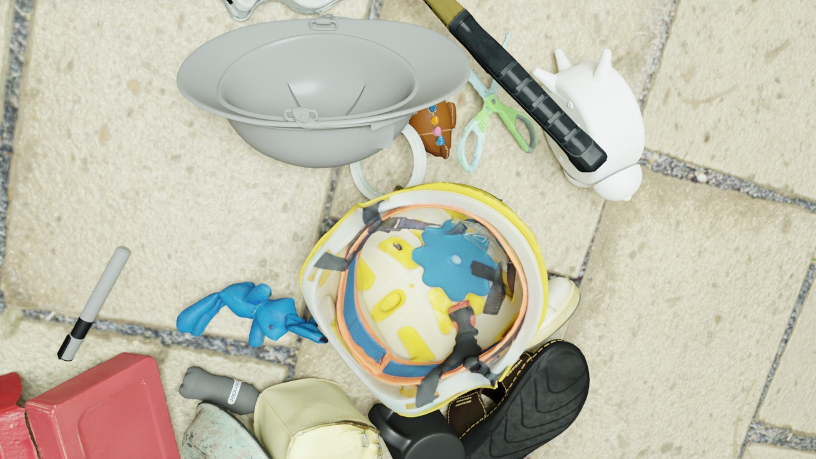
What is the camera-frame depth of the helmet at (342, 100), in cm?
58.1
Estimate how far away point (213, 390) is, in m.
0.656
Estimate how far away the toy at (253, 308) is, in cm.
64.3
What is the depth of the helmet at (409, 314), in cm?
58.0
